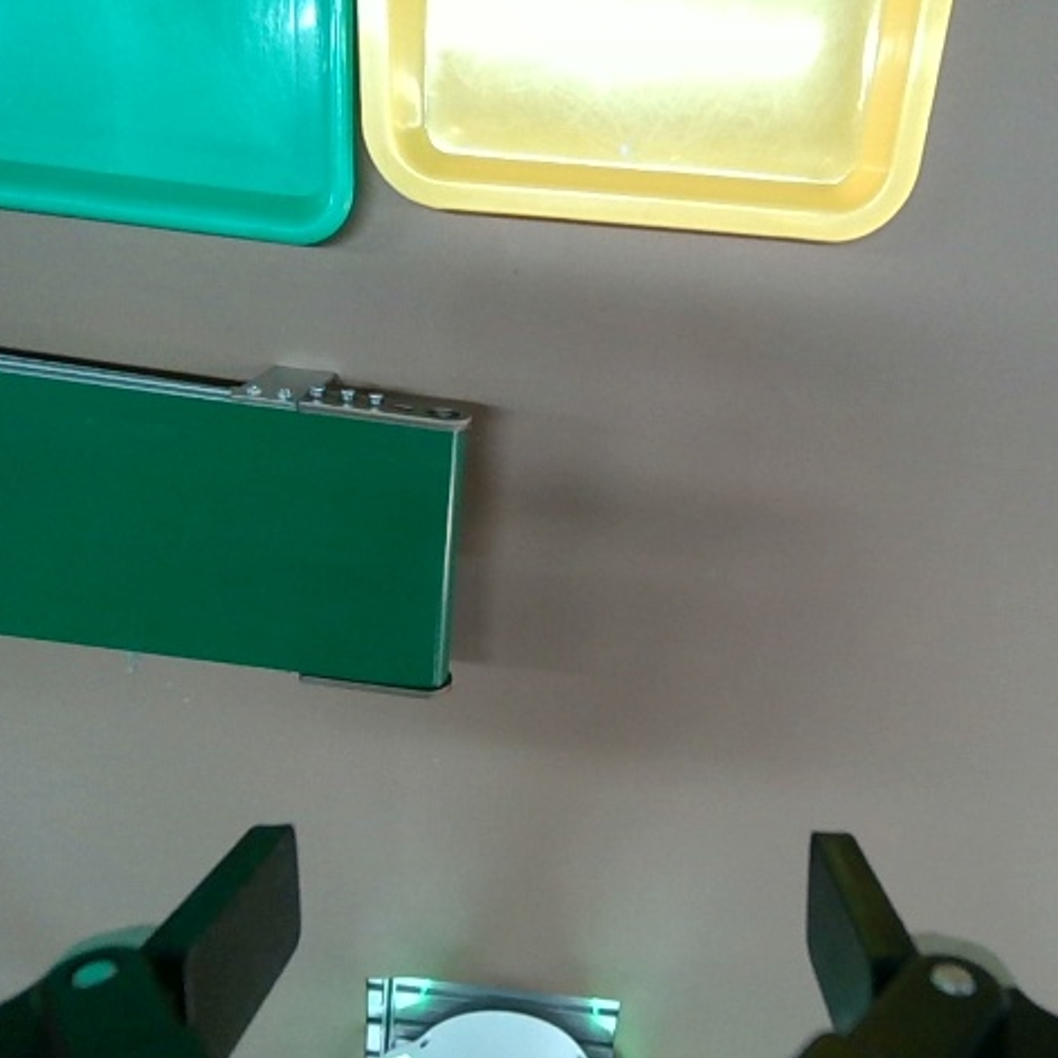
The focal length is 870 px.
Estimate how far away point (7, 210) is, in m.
0.427
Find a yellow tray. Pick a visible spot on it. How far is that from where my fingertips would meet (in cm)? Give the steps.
Where the fingertips would meet: at (561, 852), depth ~ 16.4 cm
Yellow tray: at (764, 115), depth ~ 42.7 cm
Forward = object depth - fingertip depth = 42.7 - 16.4 = 26.3 cm
Right of the fingertips ~ 8.3 cm
Down from the fingertips ~ -26.8 cm
Total distance = sqrt(forward**2 + right**2 + down**2) = sqrt(26.3**2 + 8.3**2 + (-26.8)**2) = 38.5 cm
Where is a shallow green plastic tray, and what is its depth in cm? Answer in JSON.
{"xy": [180, 111], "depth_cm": 43.1}
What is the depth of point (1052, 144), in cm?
43.1
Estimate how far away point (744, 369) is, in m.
0.479
